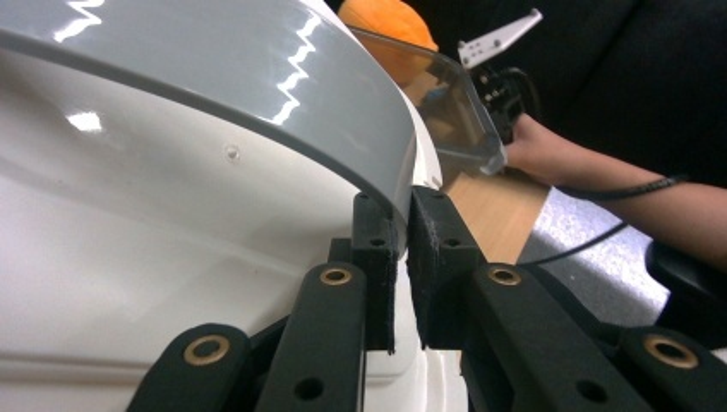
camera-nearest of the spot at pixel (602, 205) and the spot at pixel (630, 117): the spot at pixel (602, 205)
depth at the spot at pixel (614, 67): 112.2 centimeters
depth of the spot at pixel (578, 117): 123.3 centimeters
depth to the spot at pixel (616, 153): 123.7 centimeters
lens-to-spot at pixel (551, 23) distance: 114.6 centimeters
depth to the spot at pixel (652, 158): 119.6 centimeters
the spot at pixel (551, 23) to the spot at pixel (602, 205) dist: 95.6 centimeters
